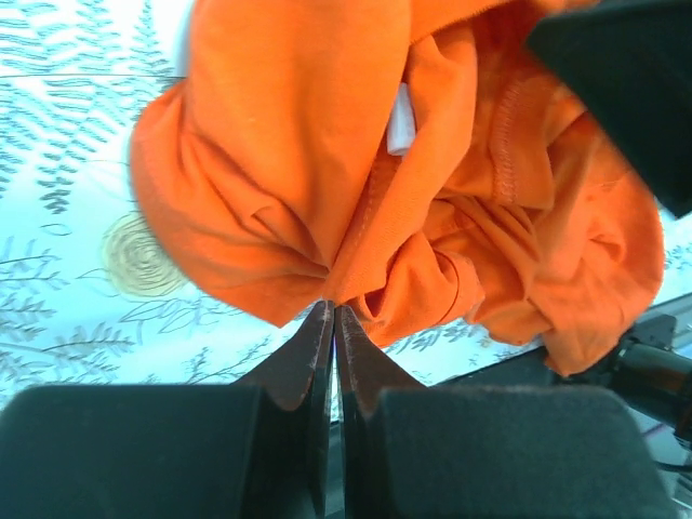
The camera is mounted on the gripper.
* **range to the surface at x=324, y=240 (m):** 0.164
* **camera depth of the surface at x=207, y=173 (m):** 0.167
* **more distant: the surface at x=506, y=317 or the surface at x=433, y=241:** surface at x=506, y=317
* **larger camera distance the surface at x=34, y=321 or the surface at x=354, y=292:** surface at x=34, y=321
